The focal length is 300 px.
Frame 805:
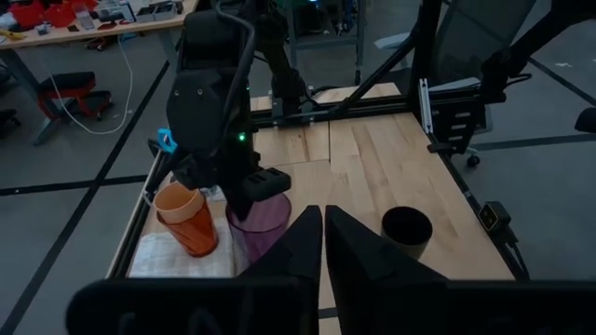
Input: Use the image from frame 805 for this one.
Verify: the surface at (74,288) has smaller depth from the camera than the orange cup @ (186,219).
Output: No.
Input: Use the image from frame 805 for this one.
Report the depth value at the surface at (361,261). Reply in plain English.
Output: Measured from the camera, the surface at (361,261) is 0.2 feet away.
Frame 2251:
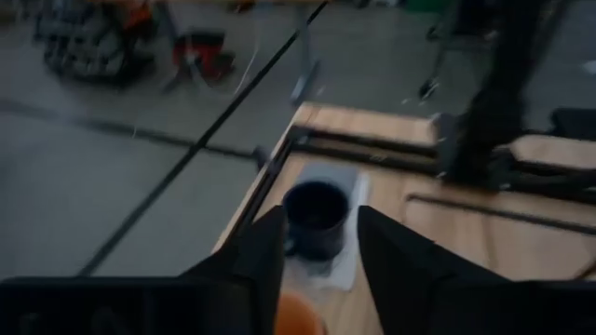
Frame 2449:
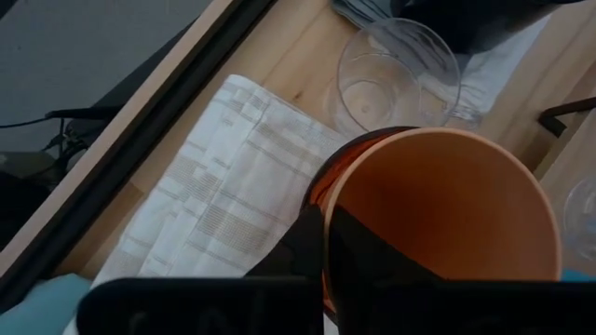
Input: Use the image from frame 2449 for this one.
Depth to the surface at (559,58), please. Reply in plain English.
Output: By my estimate, the surface at (559,58) is 0.9 feet from the camera.
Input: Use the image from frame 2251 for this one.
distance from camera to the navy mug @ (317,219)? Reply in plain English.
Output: Seen from the camera, the navy mug @ (317,219) lies at a depth of 1.7 feet.
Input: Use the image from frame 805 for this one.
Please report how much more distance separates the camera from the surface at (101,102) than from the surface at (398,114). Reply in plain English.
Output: From the viewpoint, the surface at (101,102) is farther than the surface at (398,114) by approximately 6.1 feet.
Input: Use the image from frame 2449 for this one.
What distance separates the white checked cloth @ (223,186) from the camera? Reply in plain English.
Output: The distance between the lens and the white checked cloth @ (223,186) is 0.7 feet.
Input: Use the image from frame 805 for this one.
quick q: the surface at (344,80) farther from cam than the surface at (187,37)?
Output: Yes.
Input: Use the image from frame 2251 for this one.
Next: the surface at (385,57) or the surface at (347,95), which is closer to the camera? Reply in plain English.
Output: In the depth comparison of the surface at (385,57) and the surface at (347,95), the closer one is the surface at (347,95).
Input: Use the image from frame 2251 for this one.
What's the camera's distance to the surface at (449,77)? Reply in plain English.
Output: In camera coordinates, the surface at (449,77) has a depth of 8.1 feet.
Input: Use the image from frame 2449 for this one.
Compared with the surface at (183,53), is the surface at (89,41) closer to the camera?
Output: No.
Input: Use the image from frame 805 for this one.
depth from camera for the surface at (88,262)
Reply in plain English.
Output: The distance from the camera to the surface at (88,262) is 5.3 feet.
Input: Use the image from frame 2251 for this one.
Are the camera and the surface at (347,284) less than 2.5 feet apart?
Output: Yes.
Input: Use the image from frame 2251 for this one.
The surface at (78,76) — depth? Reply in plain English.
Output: By my estimate, the surface at (78,76) is 9.2 feet from the camera.
